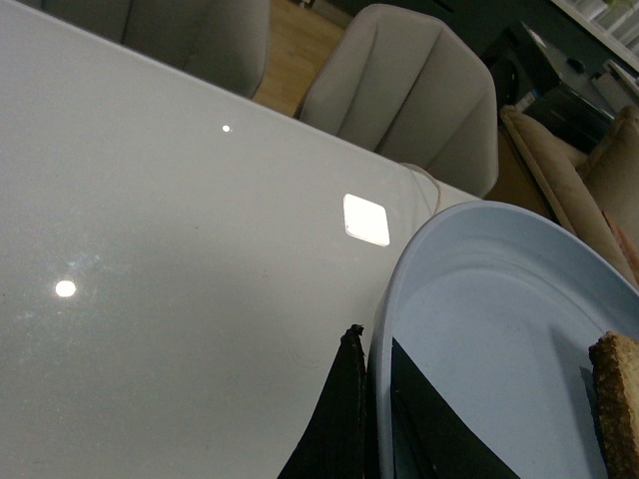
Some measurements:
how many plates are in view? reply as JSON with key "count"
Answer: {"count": 1}
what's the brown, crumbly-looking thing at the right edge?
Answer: a piece of bread
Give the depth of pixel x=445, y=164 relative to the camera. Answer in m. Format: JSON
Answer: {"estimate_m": 0.886}
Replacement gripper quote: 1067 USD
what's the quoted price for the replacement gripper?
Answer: The replacement gripper is quoted at 1067 USD.
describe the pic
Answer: A black gripper is at the rim of a pale plate with a brown piece of food on it, over a glossy light tabletop with padded chairs behind.
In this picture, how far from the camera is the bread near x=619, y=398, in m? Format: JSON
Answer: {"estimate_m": 0.148}
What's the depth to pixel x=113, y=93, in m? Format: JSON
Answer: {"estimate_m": 0.485}
